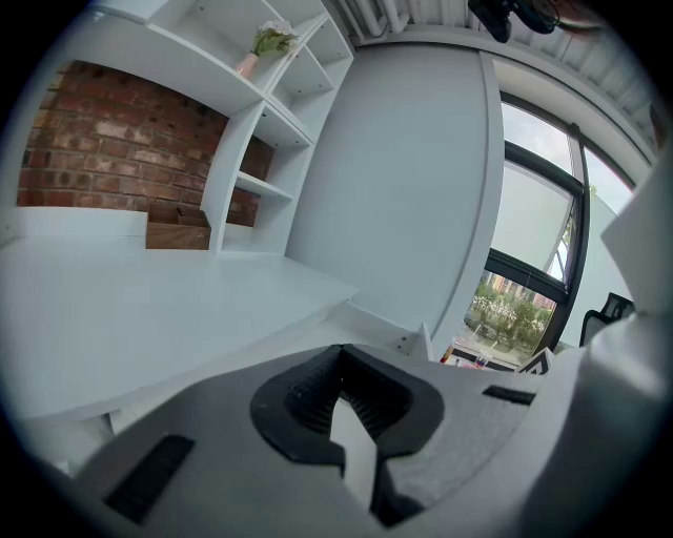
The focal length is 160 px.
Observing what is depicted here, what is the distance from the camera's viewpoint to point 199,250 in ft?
1.316

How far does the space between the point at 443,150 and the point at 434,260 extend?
1.931ft

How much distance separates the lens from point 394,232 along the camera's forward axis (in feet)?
2.547

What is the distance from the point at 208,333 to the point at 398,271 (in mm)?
783

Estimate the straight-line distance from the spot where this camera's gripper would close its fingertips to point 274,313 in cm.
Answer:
19.6

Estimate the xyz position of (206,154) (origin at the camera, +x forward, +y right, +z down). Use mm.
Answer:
(462, -542, -464)

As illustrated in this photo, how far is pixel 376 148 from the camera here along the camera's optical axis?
2.547 feet

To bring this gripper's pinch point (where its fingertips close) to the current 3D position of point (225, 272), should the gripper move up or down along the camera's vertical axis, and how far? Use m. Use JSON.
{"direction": "up", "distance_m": 0.040}

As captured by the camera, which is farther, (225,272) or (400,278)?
(400,278)

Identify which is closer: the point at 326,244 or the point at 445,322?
the point at 445,322

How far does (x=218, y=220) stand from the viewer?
401 mm

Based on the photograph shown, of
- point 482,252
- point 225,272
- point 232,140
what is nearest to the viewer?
point 225,272

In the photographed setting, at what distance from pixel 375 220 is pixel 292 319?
703mm

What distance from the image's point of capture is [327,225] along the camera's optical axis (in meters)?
0.932

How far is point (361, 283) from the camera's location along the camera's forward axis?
2.851 feet

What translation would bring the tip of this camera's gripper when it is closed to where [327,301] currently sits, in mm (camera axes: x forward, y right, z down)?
(274, -34, 30)

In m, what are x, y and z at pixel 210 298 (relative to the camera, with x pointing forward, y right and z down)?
(0.229, -0.219, 0.055)

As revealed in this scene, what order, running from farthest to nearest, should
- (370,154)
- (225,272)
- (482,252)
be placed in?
1. (370,154)
2. (482,252)
3. (225,272)

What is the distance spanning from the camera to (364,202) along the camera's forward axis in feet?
2.726

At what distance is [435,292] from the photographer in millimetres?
715

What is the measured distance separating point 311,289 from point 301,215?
0.733 metres

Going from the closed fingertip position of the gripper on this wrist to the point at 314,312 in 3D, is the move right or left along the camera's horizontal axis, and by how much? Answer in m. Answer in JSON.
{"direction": "left", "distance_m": 0.055}

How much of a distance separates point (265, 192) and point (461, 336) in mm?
1576

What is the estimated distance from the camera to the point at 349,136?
839 mm

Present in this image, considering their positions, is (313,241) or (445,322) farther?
(313,241)

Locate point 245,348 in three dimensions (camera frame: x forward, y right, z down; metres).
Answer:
(0.177, -0.120, 0.106)

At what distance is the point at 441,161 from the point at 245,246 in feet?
3.326
